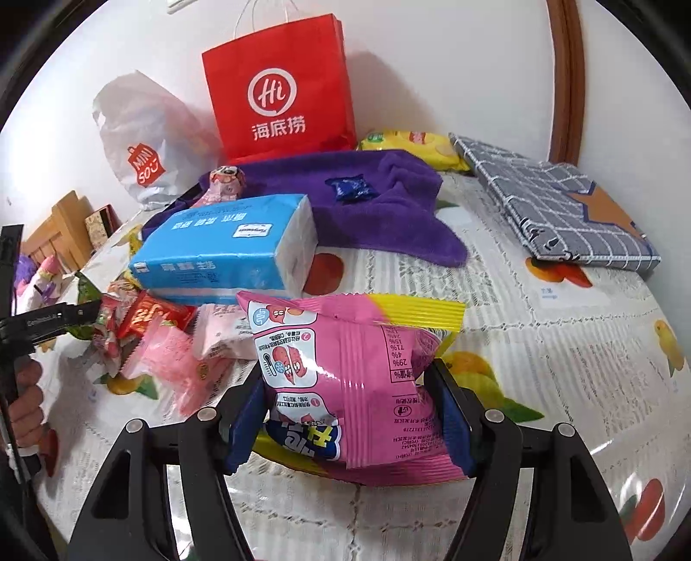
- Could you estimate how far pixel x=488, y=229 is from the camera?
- roughly 24.6 centimeters
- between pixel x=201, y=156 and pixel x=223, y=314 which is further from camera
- pixel x=201, y=156
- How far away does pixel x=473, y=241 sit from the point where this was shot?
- roughly 23.3 centimeters
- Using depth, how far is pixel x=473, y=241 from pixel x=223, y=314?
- roughly 22.3 centimeters
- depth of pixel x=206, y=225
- roughly 18.2 centimeters
